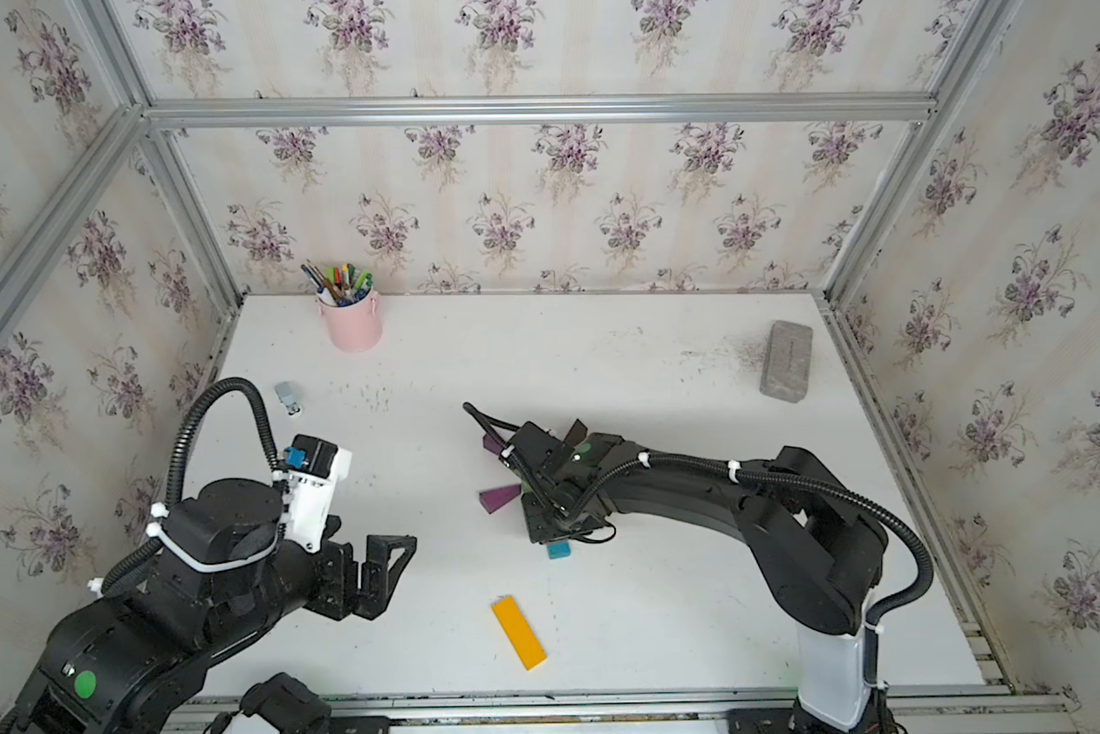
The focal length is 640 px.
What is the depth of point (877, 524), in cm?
52.6
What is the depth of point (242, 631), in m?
0.463
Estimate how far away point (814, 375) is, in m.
1.110
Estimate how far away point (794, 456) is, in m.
0.532
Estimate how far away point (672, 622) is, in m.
0.844
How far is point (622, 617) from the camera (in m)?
0.851
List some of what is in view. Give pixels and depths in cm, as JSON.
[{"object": "yellow rectangular block", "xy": [527, 648], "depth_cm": 82.0}, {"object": "pink pen holder cup", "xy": [352, 335], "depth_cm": 112.9}, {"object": "grey board eraser", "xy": [788, 352], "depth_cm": 110.4}]
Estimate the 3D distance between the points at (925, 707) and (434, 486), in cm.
69.8
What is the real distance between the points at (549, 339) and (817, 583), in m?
0.725
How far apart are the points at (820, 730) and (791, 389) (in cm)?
53.9
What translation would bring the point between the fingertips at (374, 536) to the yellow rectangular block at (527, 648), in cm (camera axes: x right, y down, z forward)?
15.3, 19.9, 19.1
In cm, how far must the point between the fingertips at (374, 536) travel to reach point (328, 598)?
10.4
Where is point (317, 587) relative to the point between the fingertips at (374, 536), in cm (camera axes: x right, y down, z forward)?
-2.4, 1.4, -10.1
